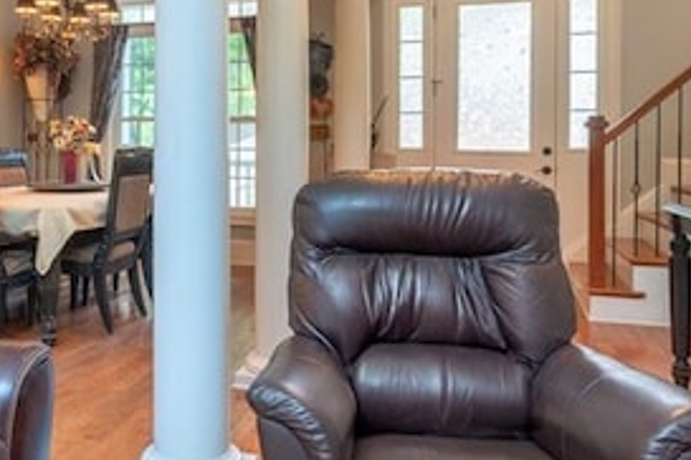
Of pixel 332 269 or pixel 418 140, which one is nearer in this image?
pixel 332 269

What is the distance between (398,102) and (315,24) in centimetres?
105

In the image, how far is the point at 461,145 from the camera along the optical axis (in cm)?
619

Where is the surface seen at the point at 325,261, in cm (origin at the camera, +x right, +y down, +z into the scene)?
(-7, 8, 212)

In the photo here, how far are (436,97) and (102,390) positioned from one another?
3802 mm

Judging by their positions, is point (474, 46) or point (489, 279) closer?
point (489, 279)

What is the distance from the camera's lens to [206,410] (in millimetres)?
2379

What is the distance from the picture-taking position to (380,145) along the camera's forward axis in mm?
6251

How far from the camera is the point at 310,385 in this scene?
1682 mm

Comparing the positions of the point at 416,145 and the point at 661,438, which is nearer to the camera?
the point at 661,438

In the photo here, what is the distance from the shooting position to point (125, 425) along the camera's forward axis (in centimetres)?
300

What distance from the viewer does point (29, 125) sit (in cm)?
682

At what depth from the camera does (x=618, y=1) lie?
5.85 m

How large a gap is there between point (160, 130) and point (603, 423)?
4.61ft

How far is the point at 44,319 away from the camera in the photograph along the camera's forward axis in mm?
4009

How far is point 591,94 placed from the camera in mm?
6009

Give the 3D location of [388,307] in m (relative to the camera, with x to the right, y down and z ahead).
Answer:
(0.10, 0.20, 2.12)

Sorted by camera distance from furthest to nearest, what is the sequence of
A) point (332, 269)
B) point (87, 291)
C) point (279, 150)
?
point (87, 291) > point (279, 150) > point (332, 269)

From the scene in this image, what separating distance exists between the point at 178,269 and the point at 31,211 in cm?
205

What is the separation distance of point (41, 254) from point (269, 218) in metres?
1.43

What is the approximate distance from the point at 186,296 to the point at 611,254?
149 inches

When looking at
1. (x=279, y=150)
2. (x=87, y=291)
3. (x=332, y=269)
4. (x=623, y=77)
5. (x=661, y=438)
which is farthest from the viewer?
(x=623, y=77)

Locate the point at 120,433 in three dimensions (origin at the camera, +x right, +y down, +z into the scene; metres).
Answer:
(-0.88, 0.78, 2.92)
